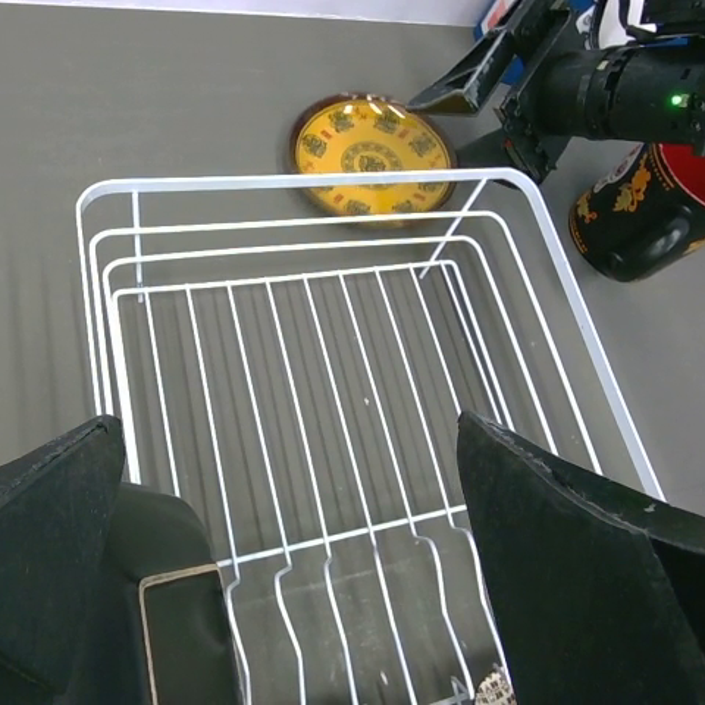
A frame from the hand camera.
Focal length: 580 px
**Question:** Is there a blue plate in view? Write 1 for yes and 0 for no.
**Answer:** 0

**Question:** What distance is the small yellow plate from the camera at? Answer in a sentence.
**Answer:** The photo places the small yellow plate at a depth of 0.526 m.

